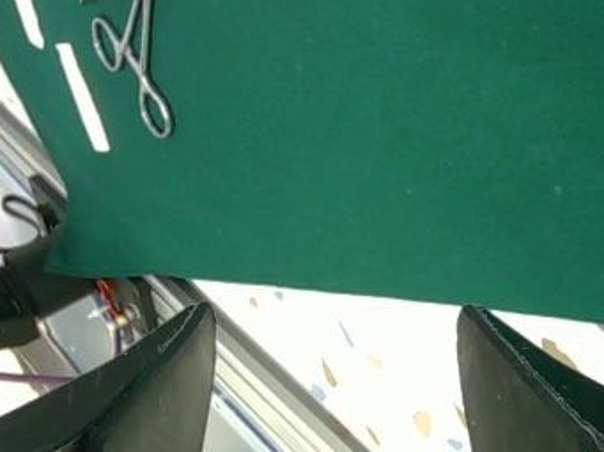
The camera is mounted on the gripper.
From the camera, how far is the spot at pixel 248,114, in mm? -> In this image, the depth of the spot at pixel 248,114 is roughly 300 mm.
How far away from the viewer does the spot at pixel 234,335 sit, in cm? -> The spot at pixel 234,335 sits 44.4 cm from the camera.
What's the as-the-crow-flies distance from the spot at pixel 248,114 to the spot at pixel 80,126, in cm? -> A straight line from the spot at pixel 248,114 to the spot at pixel 80,126 would be 22.2 cm long.
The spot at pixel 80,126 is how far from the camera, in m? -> Measured from the camera, the spot at pixel 80,126 is 0.481 m away.
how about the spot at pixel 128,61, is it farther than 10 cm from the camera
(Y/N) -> Y
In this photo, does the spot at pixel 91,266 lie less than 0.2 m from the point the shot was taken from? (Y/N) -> N
